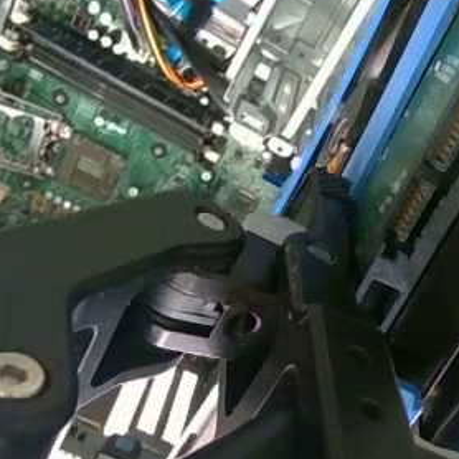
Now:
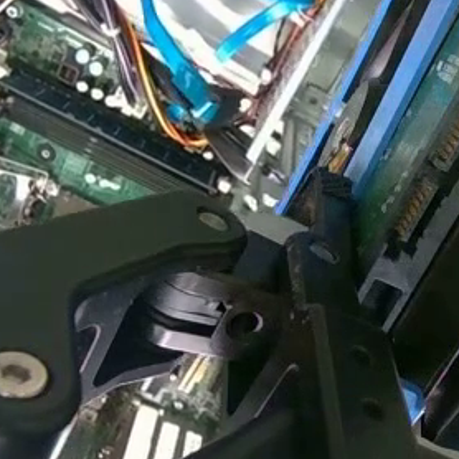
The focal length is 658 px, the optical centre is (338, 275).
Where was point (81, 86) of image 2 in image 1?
[92, 35]
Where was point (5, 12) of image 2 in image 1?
out of view
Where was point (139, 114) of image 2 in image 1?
[142, 59]
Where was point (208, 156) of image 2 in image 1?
[204, 100]
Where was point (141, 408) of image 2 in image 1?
hidden
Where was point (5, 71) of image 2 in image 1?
[26, 18]
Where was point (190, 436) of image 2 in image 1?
[187, 375]
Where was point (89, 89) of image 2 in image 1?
[99, 37]
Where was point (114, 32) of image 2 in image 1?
out of view
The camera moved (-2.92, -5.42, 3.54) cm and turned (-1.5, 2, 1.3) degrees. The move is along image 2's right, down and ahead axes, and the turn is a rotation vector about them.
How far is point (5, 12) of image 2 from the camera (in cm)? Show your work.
Same point in image 1: out of view, so can't triangulate
Depth by eye ≈ 36.6 cm
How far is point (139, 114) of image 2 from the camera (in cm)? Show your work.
Same point in image 1: (142, 59)
Lens distortion: small
Without the rotation = (142, 59) rotated by (1.5, -2, -1.3) degrees = (110, 42)
Disparity in y = 42 - 114 = -72 px
Pixels from centre = 42 - 275 = -233 px
Depth = (focal length × move down - pixels from centre × move ahead) / disparity = (658 × (-5.42) - (-233) × 3.54) / (-72) = (-3566.36 - (-824.82)) / (-72) = -2741.54 / (-72) = 38.1 cm
